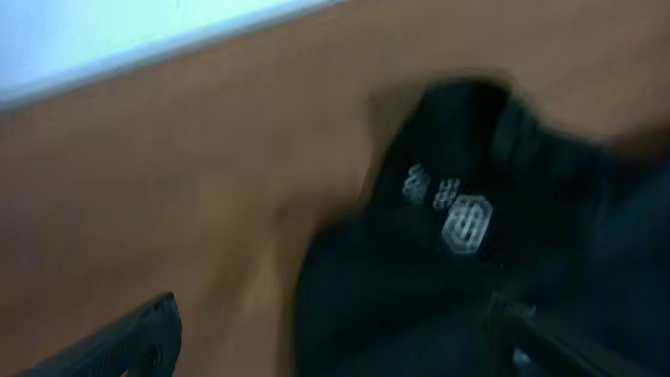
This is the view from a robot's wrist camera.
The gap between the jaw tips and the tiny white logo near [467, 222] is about one hundred eight millimetres.
